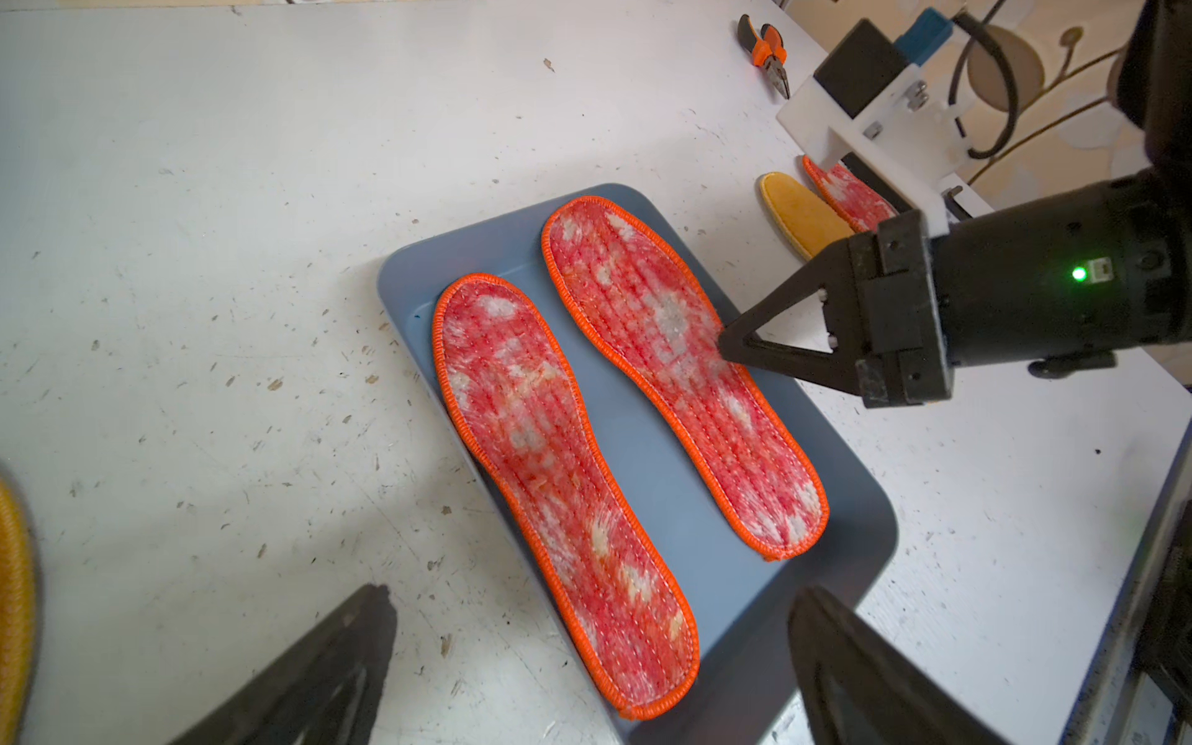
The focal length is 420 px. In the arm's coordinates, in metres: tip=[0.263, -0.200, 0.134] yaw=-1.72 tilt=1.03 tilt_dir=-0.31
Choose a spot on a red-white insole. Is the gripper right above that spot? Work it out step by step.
Red-white insole: pixel (639, 306)
Spot straight below the gripper: (530, 620)
Gap right in the image ≈ 0.056 m
Gap up in the image ≈ 0.167 m
Image right, in the arm's axes = (cos(yaw), sin(yaw)) = (cos(-1.72), sin(-1.72)) = (-0.149, -0.989)
Image up, in the arm's axes = (-sin(yaw), cos(yaw)) = (0.989, -0.149)
Move = gap right × image right + gap up × image up = 0.056 × (-0.149, -0.989) + 0.167 × (0.989, -0.149) = (0.157, -0.080) m
Target = tip + move = (0.263, -0.200) + (0.157, -0.080) = (0.420, -0.280) m
Length of the move = √(0.157² + (-0.080)²) = 0.176 m
Lined up (within 0.02 m)? 0.176 ≥ 0.02, so no
